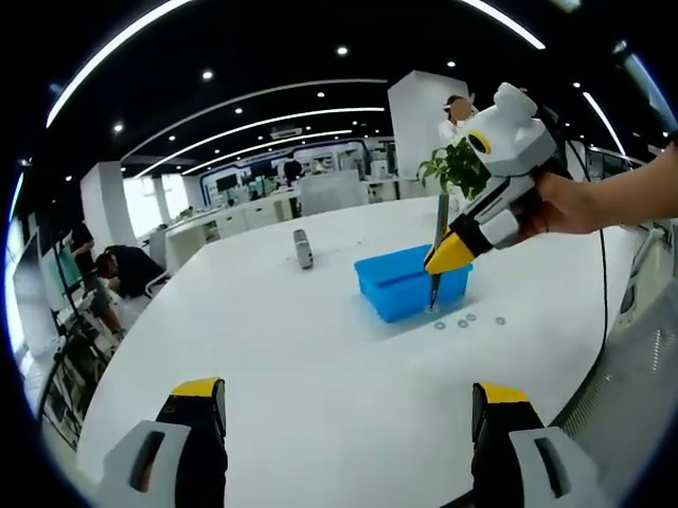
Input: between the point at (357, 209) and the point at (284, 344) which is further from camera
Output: The point at (357, 209)
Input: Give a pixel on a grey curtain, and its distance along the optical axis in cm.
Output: Grey curtain not found
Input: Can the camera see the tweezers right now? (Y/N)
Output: Y
